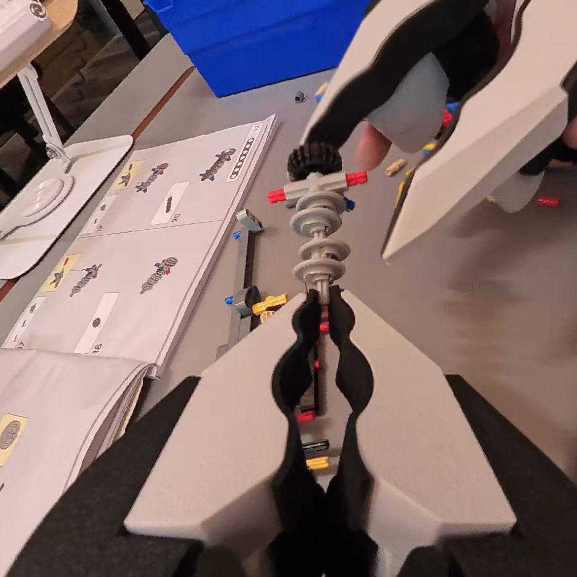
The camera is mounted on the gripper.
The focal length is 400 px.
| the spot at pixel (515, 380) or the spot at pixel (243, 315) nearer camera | The spot at pixel (515, 380). |
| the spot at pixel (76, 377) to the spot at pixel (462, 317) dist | 250 millimeters. |
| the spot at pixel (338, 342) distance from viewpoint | 123 millimeters. |
